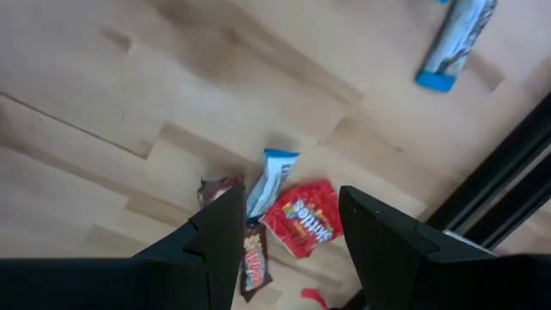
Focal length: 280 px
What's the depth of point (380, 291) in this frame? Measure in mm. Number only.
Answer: 77
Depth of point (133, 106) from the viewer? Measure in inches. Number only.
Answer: 8.9
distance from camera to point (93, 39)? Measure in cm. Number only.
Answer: 20.2
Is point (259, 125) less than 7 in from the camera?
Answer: No
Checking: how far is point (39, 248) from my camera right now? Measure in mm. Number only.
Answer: 275
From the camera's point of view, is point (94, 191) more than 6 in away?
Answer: Yes
